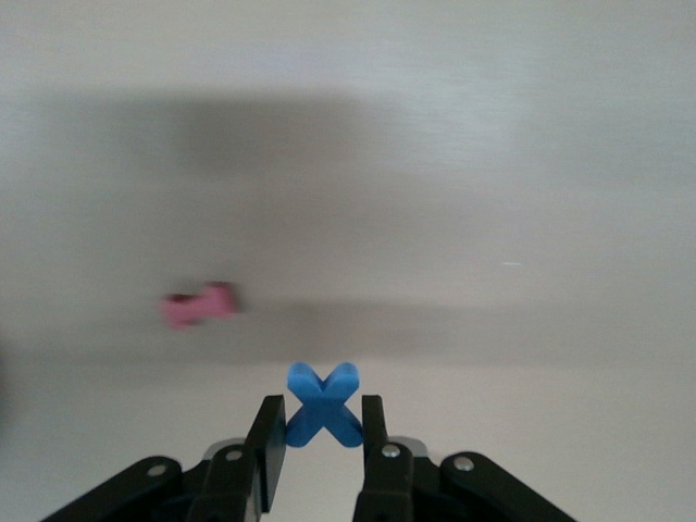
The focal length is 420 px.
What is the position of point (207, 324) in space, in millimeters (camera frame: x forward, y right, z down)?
(212, -72, 31)

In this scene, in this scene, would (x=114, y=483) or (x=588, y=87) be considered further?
(x=588, y=87)

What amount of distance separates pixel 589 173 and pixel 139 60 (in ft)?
0.670

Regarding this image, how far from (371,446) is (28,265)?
0.615 ft

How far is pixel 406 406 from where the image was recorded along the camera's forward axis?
8.99 inches

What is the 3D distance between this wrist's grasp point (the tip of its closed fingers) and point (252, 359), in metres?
0.068

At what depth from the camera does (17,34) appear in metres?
0.172

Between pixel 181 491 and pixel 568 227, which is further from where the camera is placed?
pixel 568 227

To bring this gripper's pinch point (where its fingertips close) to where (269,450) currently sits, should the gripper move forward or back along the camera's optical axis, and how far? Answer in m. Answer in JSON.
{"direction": "back", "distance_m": 0.036}

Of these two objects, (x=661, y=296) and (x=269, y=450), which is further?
(x=661, y=296)

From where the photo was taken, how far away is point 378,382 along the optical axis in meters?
0.224

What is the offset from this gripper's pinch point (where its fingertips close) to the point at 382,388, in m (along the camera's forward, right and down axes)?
(0.061, 0.028, 0.008)

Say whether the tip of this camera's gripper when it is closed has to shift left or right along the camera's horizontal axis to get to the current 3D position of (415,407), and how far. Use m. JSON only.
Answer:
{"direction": "right", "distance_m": 0.047}

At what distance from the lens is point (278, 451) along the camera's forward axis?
0.145 metres

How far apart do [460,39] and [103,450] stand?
0.278 meters

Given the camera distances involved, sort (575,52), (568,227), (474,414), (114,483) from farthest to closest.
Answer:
(474,414)
(568,227)
(575,52)
(114,483)

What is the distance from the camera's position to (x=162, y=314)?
20.9cm

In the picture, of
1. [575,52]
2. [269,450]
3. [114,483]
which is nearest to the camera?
[114,483]

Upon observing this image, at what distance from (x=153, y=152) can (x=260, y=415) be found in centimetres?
12.4

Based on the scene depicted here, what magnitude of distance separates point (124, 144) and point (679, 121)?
0.809ft

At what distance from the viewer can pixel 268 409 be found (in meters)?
0.146

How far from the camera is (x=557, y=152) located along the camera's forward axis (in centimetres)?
18.9

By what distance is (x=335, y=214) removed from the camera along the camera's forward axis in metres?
0.196

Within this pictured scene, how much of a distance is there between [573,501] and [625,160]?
0.200 metres

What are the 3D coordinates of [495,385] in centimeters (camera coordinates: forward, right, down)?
(22.5, 7.8, 6.6)

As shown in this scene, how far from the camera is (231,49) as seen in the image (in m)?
0.175

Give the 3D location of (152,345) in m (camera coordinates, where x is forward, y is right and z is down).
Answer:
(0.215, -0.101, 0.042)
